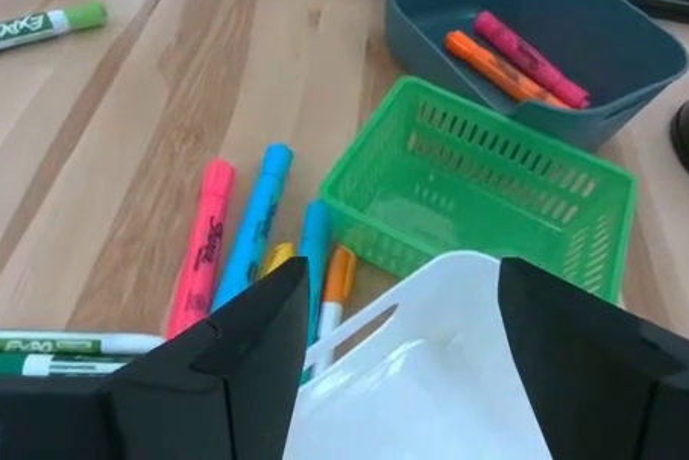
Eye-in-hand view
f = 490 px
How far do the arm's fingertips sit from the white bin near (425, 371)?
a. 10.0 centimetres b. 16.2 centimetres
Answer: b
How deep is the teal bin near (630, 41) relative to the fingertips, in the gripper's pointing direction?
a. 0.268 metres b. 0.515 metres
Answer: a
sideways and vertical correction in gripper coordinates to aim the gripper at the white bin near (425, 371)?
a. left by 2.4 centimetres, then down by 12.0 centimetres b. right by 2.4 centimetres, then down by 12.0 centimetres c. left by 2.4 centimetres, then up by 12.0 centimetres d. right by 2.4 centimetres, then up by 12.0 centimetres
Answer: b
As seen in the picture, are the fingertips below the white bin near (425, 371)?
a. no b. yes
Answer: a
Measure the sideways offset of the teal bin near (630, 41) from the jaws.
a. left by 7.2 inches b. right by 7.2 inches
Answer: b
